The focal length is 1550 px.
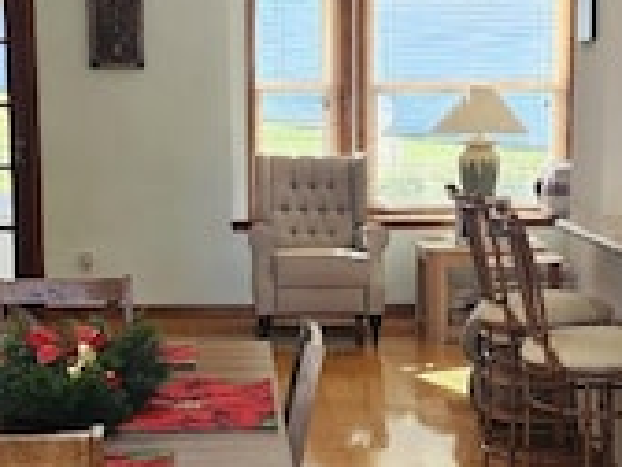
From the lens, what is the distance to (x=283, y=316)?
25.9 ft

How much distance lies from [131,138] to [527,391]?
452 centimetres

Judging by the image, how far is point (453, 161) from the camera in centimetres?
885

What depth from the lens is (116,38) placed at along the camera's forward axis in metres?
8.43

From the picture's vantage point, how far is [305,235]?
8133 millimetres

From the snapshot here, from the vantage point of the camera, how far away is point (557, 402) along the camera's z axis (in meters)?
5.05

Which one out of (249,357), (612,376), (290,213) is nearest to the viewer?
(249,357)

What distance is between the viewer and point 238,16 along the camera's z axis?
852 cm

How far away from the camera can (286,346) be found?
7730 mm

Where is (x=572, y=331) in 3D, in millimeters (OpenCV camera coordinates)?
(742, 280, 4377)

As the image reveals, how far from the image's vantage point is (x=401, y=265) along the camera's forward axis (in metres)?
8.65

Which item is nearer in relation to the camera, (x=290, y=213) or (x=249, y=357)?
(x=249, y=357)

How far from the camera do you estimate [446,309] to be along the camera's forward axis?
792 cm

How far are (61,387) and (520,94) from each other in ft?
21.1

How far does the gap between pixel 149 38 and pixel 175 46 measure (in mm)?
144

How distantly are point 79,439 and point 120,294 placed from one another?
1551 millimetres

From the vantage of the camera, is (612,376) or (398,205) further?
(398,205)

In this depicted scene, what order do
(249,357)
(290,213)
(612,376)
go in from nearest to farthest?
(249,357), (612,376), (290,213)

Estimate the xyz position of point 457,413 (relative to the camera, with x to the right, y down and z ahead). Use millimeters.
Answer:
(599, 735, 6274)

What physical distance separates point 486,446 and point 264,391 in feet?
8.10

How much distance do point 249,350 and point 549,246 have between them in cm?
453

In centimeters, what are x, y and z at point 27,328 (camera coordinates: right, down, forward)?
(-53, 18, 289)
